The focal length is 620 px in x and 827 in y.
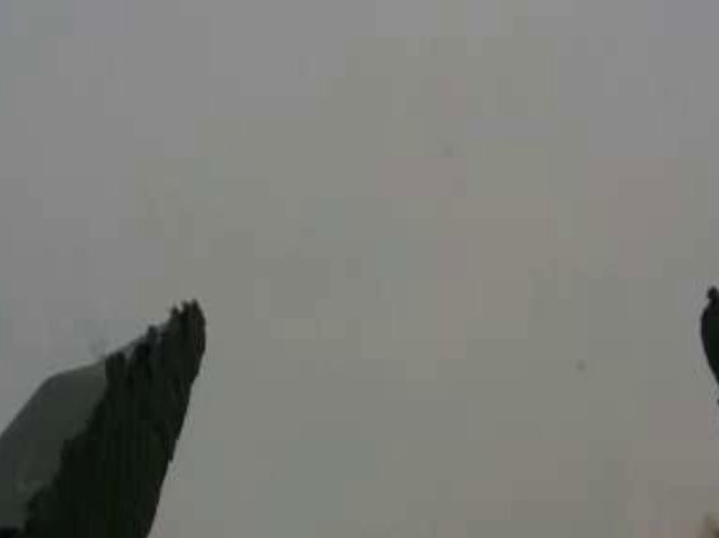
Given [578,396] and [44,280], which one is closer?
[578,396]

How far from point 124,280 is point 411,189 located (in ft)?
1.925

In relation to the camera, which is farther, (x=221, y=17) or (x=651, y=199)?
(x=221, y=17)

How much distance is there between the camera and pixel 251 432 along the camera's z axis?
115.0cm

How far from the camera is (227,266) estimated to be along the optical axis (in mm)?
1183

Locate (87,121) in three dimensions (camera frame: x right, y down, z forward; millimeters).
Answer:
(-534, -217, 1281)

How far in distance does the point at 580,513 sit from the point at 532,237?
35.5 centimetres

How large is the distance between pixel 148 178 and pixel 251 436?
1.411 feet

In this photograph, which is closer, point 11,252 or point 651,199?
point 651,199

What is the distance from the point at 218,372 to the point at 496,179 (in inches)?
22.59

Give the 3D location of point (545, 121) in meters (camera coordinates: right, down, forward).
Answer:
(0.319, -0.187, 1.032)

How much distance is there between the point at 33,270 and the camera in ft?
4.270

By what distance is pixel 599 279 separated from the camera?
0.989 m

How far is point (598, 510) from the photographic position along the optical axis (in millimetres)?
959

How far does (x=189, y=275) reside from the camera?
1.203m

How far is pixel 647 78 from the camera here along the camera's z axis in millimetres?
993

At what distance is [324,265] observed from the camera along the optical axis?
1127 mm

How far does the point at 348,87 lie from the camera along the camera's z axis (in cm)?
113.2

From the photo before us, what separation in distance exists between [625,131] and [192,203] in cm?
79.0

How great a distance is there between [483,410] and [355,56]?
0.528 meters

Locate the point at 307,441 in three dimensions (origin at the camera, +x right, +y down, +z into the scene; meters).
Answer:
(-0.092, 0.238, 1.117)
